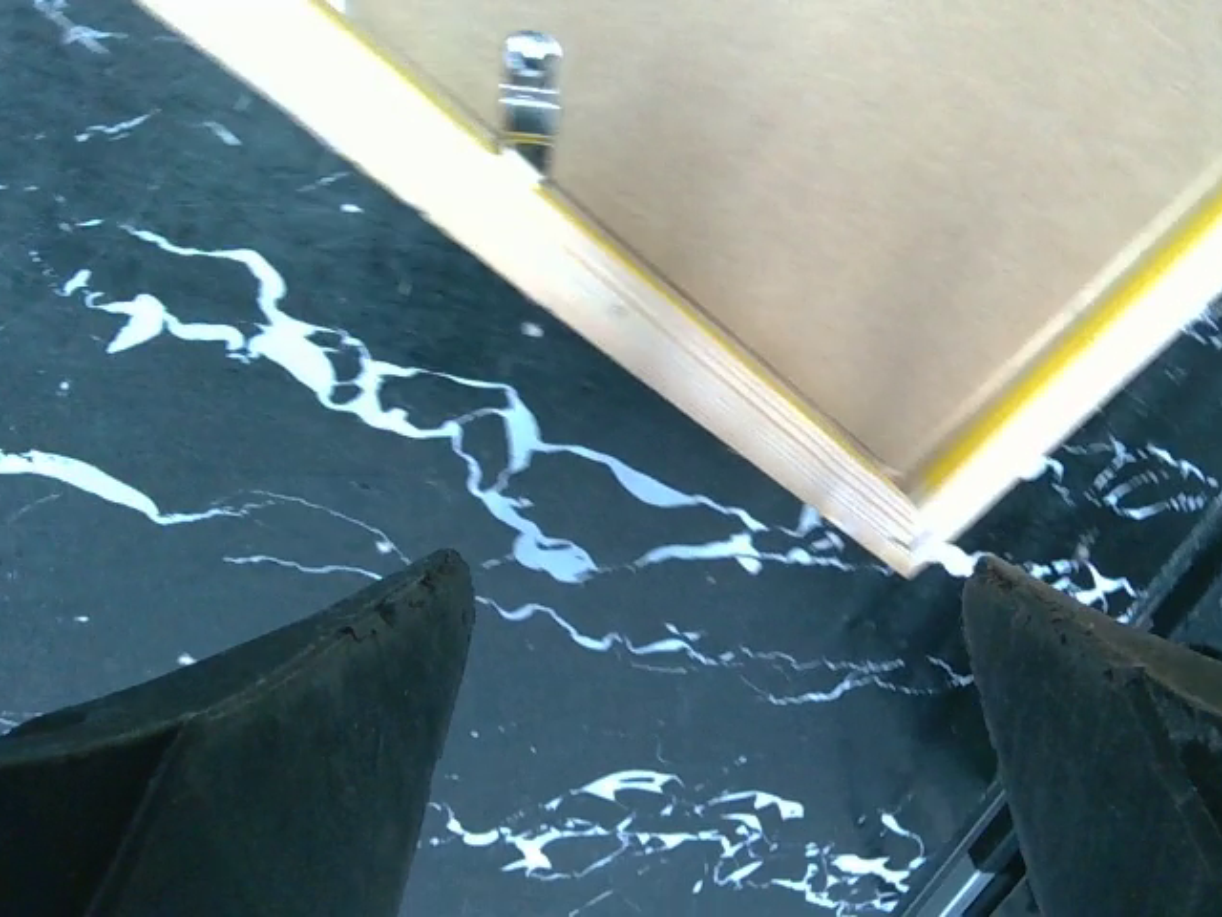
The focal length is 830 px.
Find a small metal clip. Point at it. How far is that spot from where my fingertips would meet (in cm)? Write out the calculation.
Where the fingertips would meet: pixel (714, 565), depth ≈ 14.9 cm
Small metal clip: pixel (531, 52), depth ≈ 13.6 cm
Forward = object depth - fingertip depth = 13.6 - 14.9 = -1.3 cm
Right of the fingertips ≈ -3.0 cm
Down from the fingertips ≈ -8.6 cm
Straight-line distance = √(forward² + right² + down²) = √((-1.3)² + (-3.0)² + (-8.6)²) = 9.2 cm
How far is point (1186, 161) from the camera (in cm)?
17.0
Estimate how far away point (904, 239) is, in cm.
16.4
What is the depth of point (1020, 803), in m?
0.120
